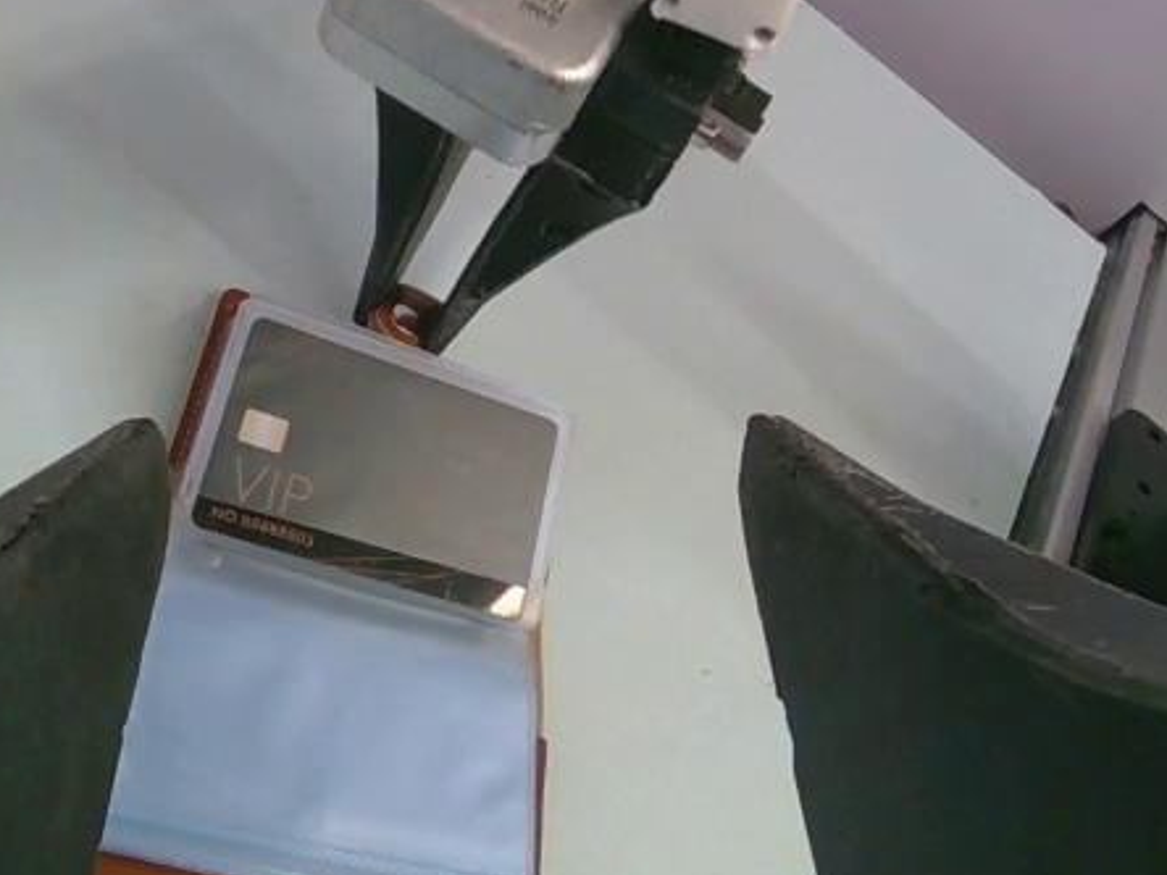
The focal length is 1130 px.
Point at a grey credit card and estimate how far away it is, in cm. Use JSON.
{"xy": [371, 461], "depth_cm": 28.6}
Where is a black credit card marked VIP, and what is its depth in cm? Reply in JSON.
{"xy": [324, 547], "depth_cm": 26.6}
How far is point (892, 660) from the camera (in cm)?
9.7
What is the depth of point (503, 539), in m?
0.29
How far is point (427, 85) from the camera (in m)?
0.17
